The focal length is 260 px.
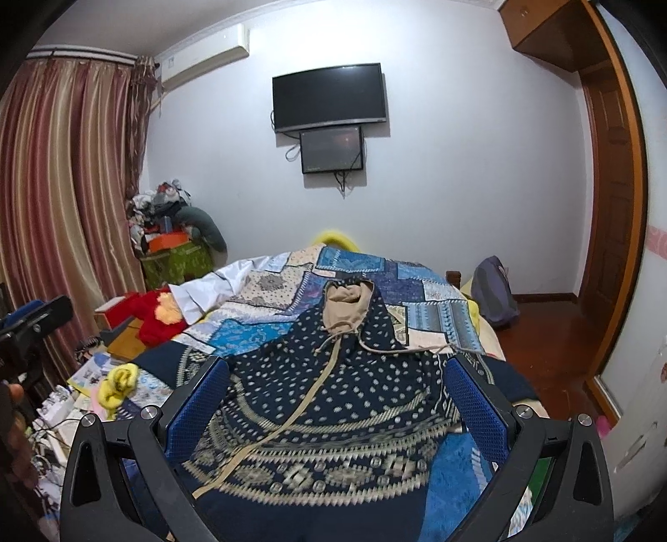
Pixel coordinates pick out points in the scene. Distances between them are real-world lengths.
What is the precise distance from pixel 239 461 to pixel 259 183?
6.010ft

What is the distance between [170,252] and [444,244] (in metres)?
1.949

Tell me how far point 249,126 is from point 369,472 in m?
2.053

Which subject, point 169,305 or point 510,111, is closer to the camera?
point 169,305

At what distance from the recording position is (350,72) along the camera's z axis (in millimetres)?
1298

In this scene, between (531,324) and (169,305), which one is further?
(531,324)

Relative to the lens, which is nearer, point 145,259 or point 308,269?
point 308,269

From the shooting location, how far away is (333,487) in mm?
201

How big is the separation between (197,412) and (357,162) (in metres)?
1.676

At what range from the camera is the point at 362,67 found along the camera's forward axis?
1270 mm

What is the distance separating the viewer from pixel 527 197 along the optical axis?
4.703 ft

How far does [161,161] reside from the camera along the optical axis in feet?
5.783

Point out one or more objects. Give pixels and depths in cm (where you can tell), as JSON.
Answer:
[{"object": "patchwork quilt", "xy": [283, 299], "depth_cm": 84.8}, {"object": "backpack", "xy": [493, 292], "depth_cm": 146.1}, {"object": "dark navy hoodie", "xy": [333, 417], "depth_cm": 36.1}, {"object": "yellow cloth", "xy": [118, 380]}, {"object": "beige drawstring", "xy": [300, 412], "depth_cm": 38.4}]

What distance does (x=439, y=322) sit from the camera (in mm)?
618

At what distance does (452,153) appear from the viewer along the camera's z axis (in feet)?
4.760

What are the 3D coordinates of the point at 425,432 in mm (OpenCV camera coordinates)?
(118, 199, 278)

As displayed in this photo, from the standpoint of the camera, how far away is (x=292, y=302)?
845 mm

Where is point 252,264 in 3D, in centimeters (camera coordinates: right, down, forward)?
(-36.7, -7.4, 108.9)
